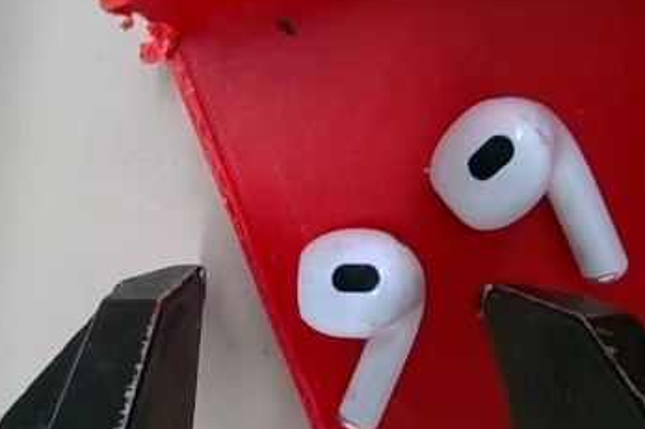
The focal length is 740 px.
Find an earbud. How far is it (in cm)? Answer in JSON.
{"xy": [361, 283], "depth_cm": 10.2}
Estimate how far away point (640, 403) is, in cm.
6.8
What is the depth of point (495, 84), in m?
0.103
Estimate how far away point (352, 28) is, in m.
0.102
